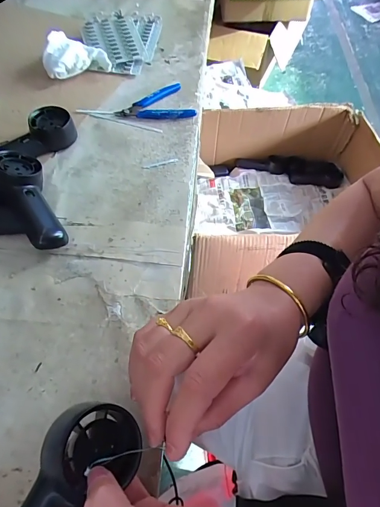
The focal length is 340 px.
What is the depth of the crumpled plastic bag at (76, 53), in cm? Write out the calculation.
Edge pixels: (46, 40), (111, 69)
Physical size parallel to the image plane ≈ 11.6 cm
Size in pixels = √((111 - 46)² + (69 - 40)²) = 71 px
Distance from the camera = focal length · physical size / size in pixels = 340 · 11.6 / 71 = 55.5 cm
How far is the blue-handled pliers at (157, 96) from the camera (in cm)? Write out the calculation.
Edge pixels: (114, 113), (196, 111)
Physical size parallel to the image plane ≈ 12.9 cm
Size in pixels = √((196 - 114)² + (113 - 111)²) = 82 px
Distance from the camera = focal length · physical size / size in pixels = 340 · 12.9 / 82 = 53.5 cm
